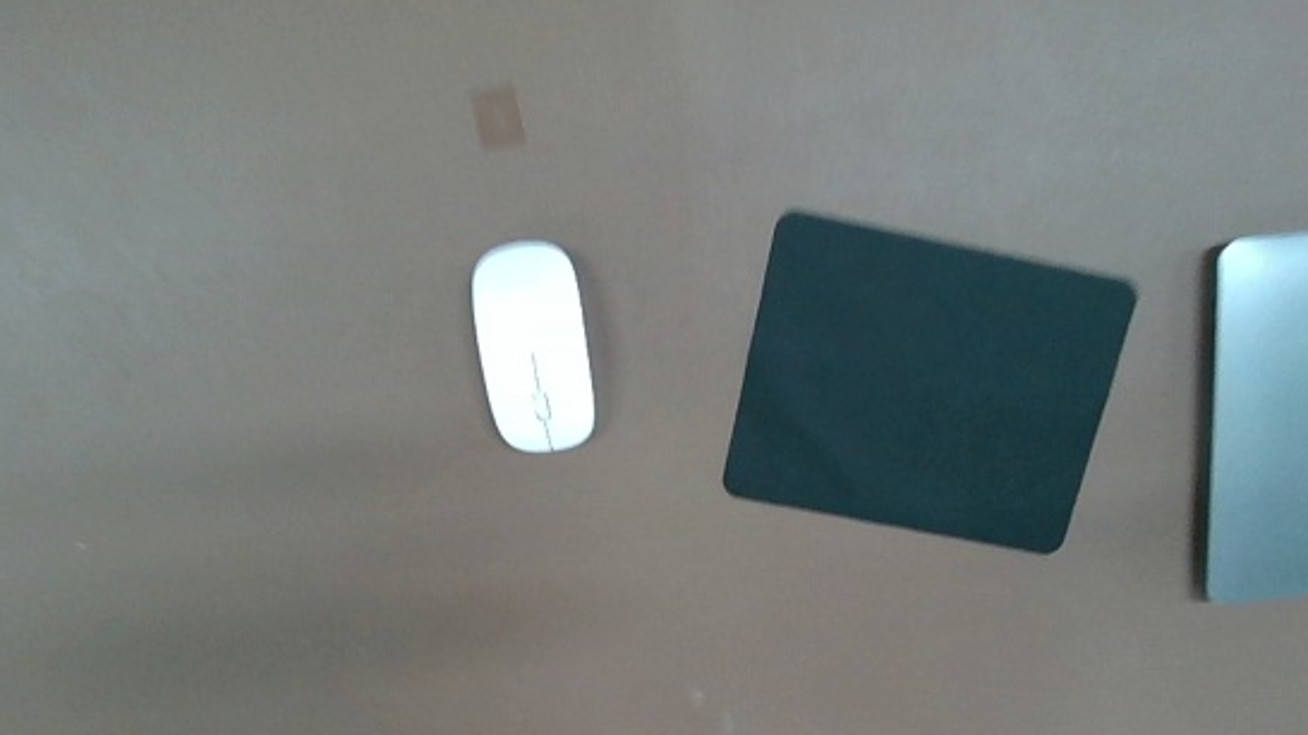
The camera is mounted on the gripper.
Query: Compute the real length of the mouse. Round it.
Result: I'd say 12 centimetres.
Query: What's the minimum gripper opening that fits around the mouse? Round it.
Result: 6 centimetres
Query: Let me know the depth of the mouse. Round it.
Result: It's about 51 centimetres away.
